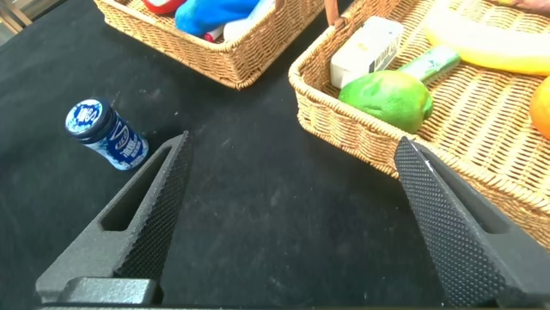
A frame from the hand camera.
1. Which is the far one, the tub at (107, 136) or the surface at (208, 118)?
the surface at (208, 118)
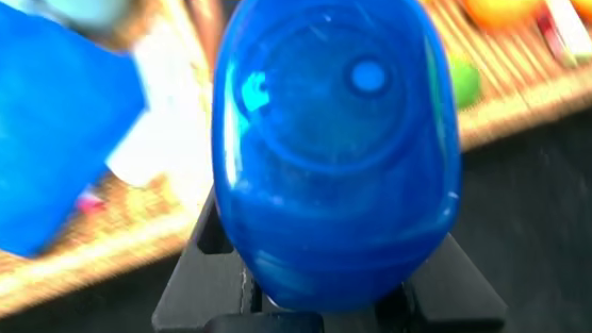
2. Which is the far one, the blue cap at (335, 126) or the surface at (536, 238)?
the surface at (536, 238)
